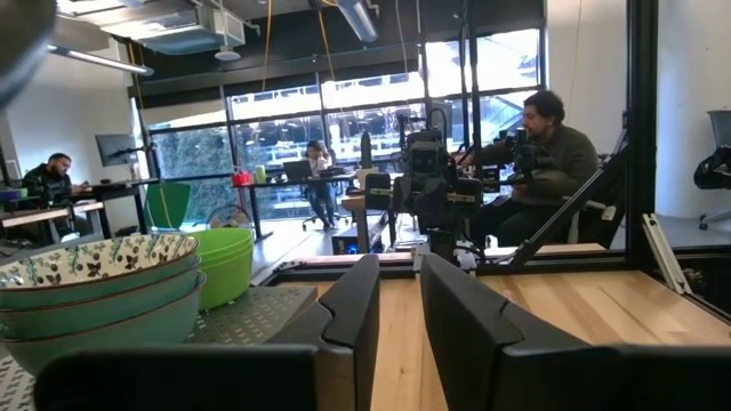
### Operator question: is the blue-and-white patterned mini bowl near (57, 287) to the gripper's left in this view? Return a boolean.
true

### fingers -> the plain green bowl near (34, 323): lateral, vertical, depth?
7.6 in left, 2.9 in down, 2.8 in forward

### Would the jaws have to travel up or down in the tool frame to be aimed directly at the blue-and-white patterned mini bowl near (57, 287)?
down

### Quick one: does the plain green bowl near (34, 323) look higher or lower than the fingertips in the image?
lower

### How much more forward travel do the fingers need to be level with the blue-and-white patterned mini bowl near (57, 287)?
2.9 in

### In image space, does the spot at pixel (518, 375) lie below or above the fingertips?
below

